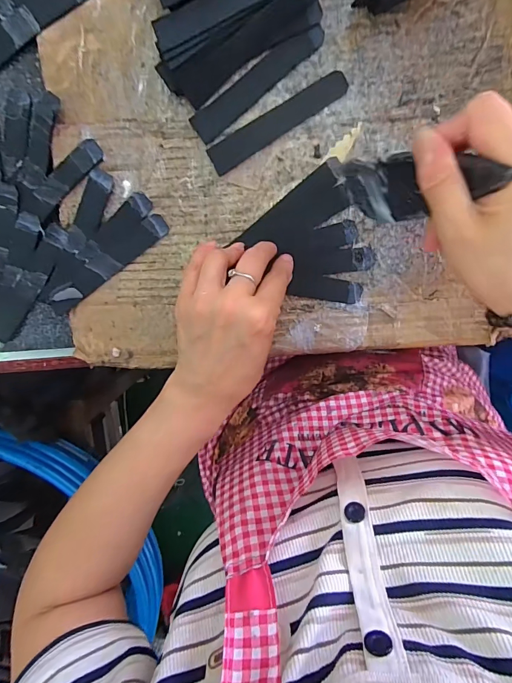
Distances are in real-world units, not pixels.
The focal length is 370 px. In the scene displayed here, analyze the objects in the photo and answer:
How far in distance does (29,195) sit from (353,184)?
26.3 centimetres

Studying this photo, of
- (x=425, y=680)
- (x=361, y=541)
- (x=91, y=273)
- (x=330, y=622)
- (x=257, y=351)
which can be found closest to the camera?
(x=425, y=680)

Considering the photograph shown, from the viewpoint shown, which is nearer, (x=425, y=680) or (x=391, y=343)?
(x=425, y=680)

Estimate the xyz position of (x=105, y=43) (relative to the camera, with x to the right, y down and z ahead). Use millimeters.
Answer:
(-117, -230, 289)

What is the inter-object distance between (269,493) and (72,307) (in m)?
0.220

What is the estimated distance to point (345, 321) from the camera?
318mm

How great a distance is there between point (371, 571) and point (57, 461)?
19.31 inches

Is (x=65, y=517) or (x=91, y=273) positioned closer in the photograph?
(x=65, y=517)

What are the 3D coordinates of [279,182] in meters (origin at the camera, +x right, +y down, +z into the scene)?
(0.019, -0.128, 0.301)

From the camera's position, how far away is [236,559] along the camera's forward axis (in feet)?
0.747

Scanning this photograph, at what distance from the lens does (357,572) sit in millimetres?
208

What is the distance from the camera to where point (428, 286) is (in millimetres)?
314

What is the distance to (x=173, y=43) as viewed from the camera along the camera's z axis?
26.6cm

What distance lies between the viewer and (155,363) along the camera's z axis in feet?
1.050

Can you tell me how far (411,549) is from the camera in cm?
20.8

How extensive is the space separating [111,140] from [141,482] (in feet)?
0.873

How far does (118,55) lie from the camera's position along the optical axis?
29.0 cm

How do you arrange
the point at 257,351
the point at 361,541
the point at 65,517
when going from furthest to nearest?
the point at 65,517 → the point at 257,351 → the point at 361,541

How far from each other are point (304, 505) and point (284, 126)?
0.282 m

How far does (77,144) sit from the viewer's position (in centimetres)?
29.2

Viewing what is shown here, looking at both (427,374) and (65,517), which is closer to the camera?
(65,517)

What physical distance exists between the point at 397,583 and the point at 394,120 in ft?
1.037

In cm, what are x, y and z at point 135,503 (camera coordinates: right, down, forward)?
(-8.9, 11.9, 27.4)
